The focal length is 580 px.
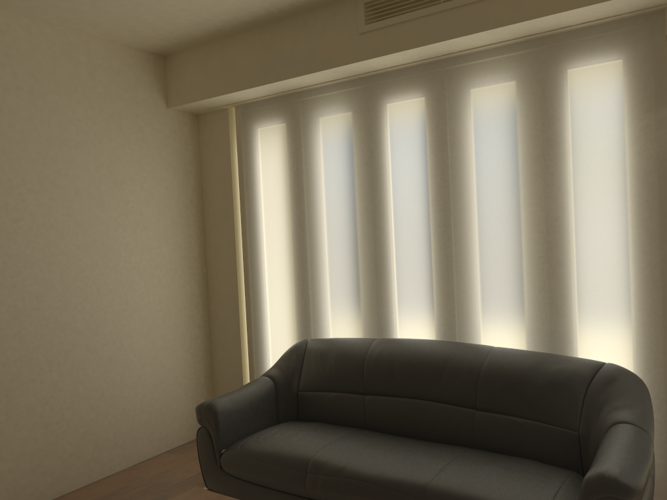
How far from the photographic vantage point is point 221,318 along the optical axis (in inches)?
184

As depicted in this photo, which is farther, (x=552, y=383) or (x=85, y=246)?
(x=85, y=246)

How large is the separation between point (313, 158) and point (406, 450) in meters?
2.06

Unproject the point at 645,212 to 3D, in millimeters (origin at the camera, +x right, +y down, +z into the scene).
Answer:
(1570, -189, 2909)

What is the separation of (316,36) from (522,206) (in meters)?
1.65

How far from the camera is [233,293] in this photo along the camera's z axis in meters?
4.57

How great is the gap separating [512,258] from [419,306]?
666 millimetres

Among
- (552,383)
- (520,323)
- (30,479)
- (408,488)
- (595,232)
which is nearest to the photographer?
(408,488)

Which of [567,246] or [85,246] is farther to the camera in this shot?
[85,246]

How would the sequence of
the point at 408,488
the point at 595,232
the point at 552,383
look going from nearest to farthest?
the point at 408,488, the point at 552,383, the point at 595,232

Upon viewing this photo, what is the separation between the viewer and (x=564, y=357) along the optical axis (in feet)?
9.66

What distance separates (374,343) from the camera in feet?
11.5

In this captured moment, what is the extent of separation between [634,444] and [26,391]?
10.8 feet

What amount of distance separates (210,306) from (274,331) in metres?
0.71

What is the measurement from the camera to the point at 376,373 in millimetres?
3358

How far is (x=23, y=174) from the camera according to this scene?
3522mm

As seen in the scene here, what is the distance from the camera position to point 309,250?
13.5ft

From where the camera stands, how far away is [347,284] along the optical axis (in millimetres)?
3939

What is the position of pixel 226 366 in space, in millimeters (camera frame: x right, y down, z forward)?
(-864, 937, 4657)

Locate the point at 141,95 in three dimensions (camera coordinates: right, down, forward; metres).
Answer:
(-1.42, -1.14, 4.25)

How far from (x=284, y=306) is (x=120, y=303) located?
1.16m

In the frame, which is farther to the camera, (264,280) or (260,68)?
(264,280)

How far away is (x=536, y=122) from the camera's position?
3184 mm
